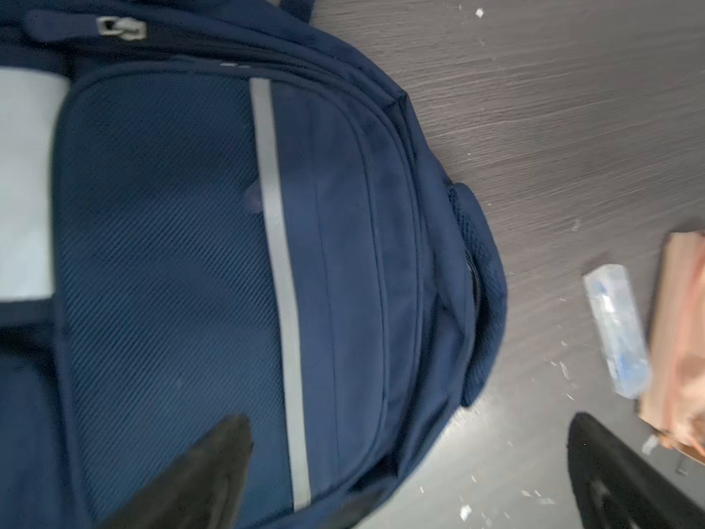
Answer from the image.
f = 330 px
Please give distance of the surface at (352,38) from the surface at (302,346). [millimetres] 228 millimetres
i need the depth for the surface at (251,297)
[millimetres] 192 millimetres
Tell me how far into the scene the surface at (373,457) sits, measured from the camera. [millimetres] 216 millimetres
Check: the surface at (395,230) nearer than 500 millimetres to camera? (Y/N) Y
